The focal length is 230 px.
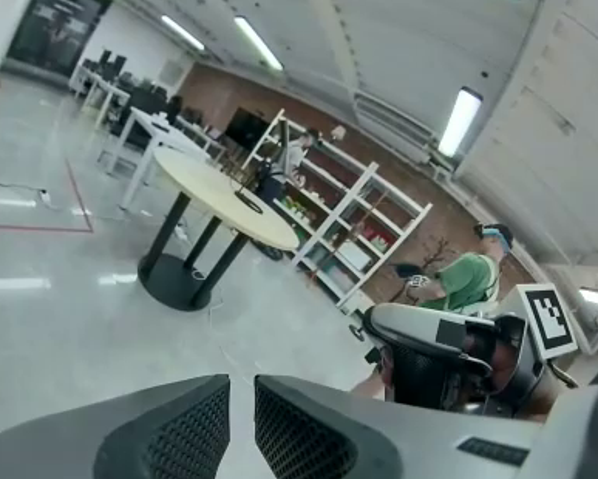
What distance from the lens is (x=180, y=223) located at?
6.851 ft

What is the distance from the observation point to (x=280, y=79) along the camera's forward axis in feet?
15.68

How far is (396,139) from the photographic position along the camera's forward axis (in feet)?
11.77

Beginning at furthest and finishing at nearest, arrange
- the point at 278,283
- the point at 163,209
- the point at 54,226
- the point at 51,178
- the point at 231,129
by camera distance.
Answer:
1. the point at 231,129
2. the point at 278,283
3. the point at 163,209
4. the point at 51,178
5. the point at 54,226

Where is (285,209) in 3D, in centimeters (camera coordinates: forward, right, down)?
(401.7, -22.9, -52.1)

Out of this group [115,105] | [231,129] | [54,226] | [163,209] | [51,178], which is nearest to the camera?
[54,226]

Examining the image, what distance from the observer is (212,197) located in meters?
0.95

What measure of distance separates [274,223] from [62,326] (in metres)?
1.21

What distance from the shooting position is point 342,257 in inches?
142.49

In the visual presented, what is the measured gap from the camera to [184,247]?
71.93 inches

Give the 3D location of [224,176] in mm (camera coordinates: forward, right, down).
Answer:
(1622, -526, -471)

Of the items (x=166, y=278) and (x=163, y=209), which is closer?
(x=166, y=278)

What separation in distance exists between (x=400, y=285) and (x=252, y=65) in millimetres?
5728

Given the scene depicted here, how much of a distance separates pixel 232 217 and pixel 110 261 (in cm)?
90.0

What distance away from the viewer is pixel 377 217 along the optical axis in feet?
11.58

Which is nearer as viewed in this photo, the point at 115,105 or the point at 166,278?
the point at 166,278

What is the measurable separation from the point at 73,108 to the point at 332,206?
508.2cm

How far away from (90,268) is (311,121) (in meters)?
4.64

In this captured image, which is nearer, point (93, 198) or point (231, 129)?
point (93, 198)

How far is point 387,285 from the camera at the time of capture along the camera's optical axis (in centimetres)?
385.1

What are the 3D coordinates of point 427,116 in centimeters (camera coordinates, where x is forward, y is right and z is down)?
(295.0, 177.5, -164.3)

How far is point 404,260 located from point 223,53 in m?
6.03

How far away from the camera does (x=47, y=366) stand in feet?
1.45
